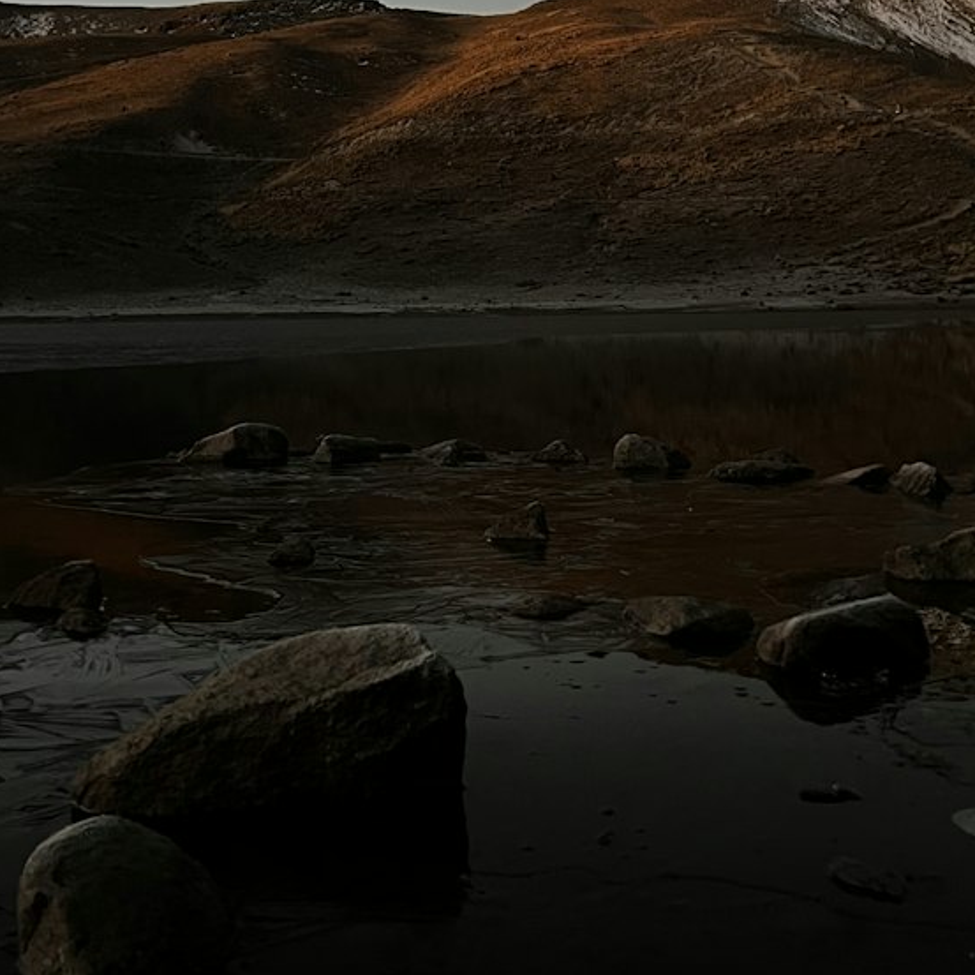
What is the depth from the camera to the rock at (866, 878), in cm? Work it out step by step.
Opposite edges: (828, 870), (906, 891)
Actual size across the line of sight: about 37.1 cm
Apparent size = sqrt((906 - 828)^2 + (891 - 870)^2) = 81 px
Focal length: about 1410 px
Distance = focal length * actual size / apparent size = 1410 * 37.1 / 81 = 645.8 cm
